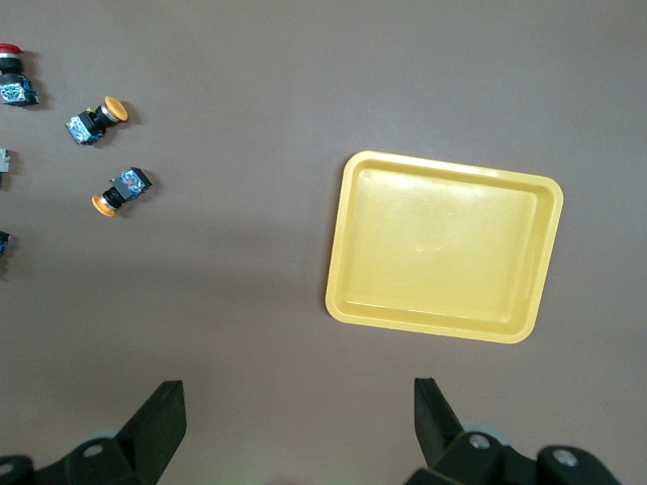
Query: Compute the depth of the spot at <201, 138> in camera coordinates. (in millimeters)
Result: ~589 millimeters
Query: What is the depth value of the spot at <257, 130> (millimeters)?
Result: ~587 millimeters
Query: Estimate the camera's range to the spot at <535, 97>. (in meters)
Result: ~0.581 meters
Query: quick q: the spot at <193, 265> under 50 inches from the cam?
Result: Yep
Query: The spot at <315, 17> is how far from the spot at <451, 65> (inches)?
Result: ~8.3 inches
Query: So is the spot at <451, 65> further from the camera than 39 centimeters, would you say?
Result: Yep
